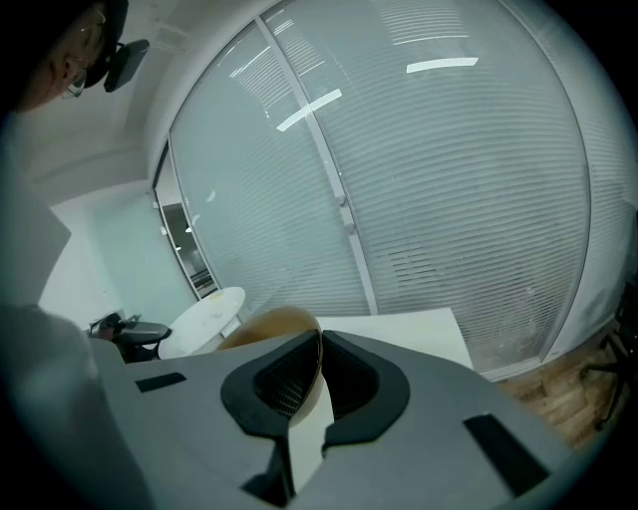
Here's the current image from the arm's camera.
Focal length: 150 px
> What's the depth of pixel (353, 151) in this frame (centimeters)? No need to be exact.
42 centimeters
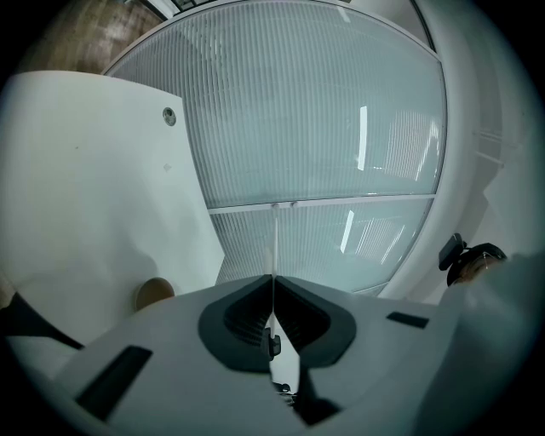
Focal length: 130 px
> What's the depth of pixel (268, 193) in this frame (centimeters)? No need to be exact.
63 centimeters
